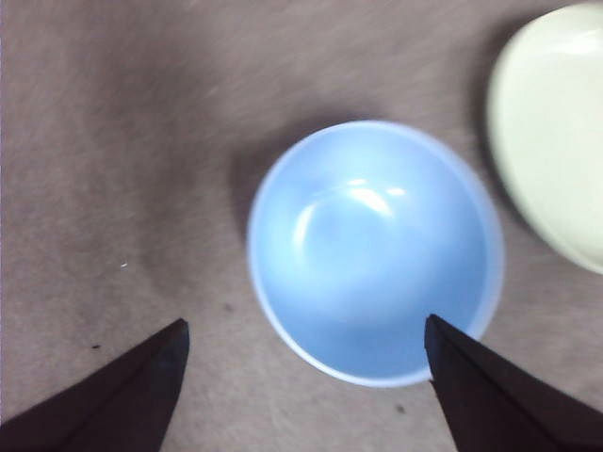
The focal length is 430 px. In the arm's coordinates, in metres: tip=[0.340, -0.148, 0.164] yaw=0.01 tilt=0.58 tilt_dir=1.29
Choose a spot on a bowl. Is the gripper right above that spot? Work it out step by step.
Bowl: at (376, 250)
Where the gripper would land: (277, 321)
Gap right in the picture ≈ 0.066 m
Gap up in the picture ≈ 0.042 m
Picture right, in the arm's axes = (cos(yaw), sin(yaw)) = (cos(0.01), sin(0.01)) = (1.000, 0.010)
Picture up, in the arm's axes = (-sin(yaw), cos(yaw)) = (-0.010, 1.000)
Move = gap right × picture right + gap up × picture up = 0.066 × (1.000, 0.010) + 0.042 × (-0.010, 1.000) = (0.066, 0.043) m
New position = tip + move = (0.340, -0.148) + (0.066, 0.043) = (0.406, -0.105) m
Length of the move = √(0.066² + 0.043²) = 0.079 m
Lined up (within 0.02 m)? 0.079 ≥ 0.02, so no
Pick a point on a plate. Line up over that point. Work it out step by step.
Plate: at (556, 133)
Where the gripper would land: (277, 321)
Gap right in the picture ≈ 0.207 m
Gap up in the picture ≈ 0.131 m
Picture right, in the arm's axes = (cos(yaw), sin(yaw)) = (cos(0.01), sin(0.01)) = (1.000, 0.010)
Picture up, in the arm's axes = (-sin(yaw), cos(yaw)) = (-0.010, 1.000)
Move = gap right × picture right + gap up × picture up = 0.207 × (1.000, 0.010) + 0.131 × (-0.010, 1.000) = (0.206, 0.133) m
New position = tip + move = (0.340, -0.148) + (0.206, 0.133) = (0.546, -0.015) m
Length of the move = √(0.206² + 0.133²) = 0.245 m
Lined up before the move (within 0.02 m)? 0.245 ≥ 0.02, so no
